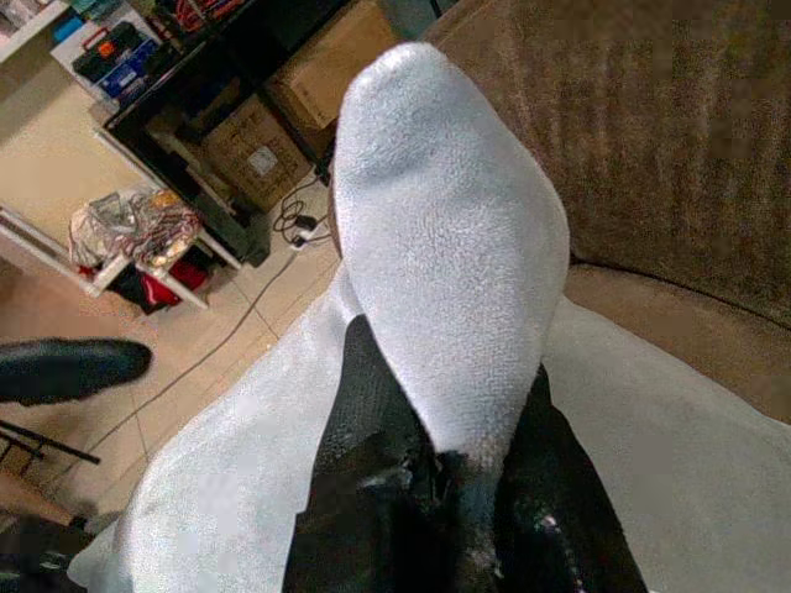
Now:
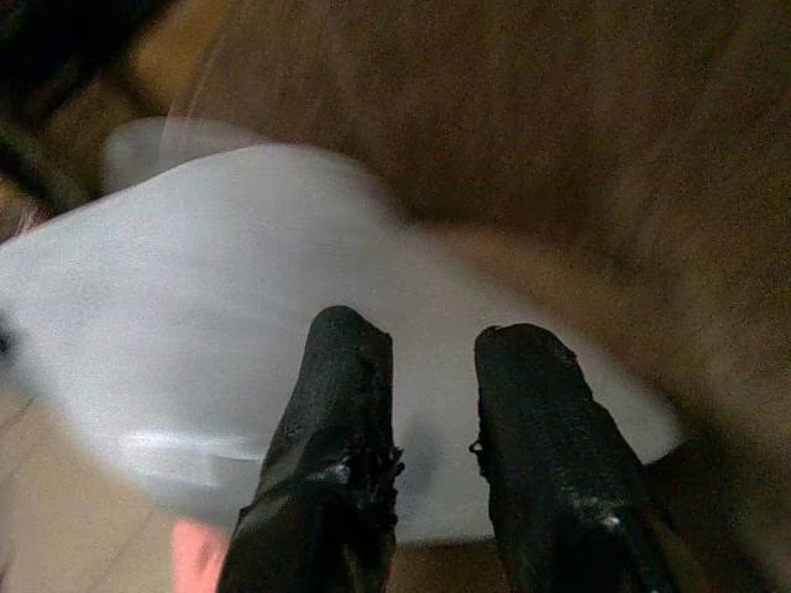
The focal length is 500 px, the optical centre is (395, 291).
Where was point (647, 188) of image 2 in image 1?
out of view
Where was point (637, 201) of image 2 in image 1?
out of view
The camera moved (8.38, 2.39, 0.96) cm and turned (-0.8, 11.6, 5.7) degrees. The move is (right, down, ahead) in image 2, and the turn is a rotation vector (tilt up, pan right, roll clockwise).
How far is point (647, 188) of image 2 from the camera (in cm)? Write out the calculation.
Match in image 1: out of view, so can't triangulate
Depth by eye: about 40.0 cm
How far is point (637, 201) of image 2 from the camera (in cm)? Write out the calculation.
Match in image 1: out of view, so can't triangulate
Depth by eye: about 41.7 cm
